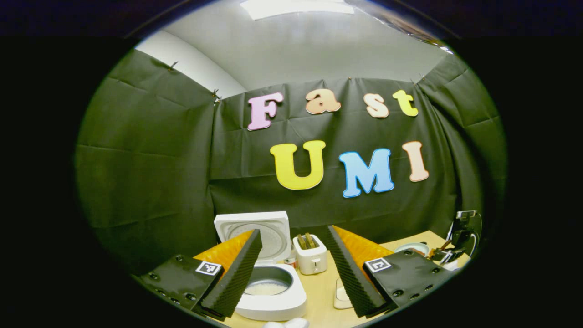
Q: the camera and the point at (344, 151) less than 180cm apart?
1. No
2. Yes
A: 2. Yes
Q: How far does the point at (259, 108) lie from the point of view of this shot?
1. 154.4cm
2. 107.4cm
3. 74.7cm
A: 2. 107.4cm
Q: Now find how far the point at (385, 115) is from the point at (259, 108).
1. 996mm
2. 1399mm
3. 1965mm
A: 1. 996mm
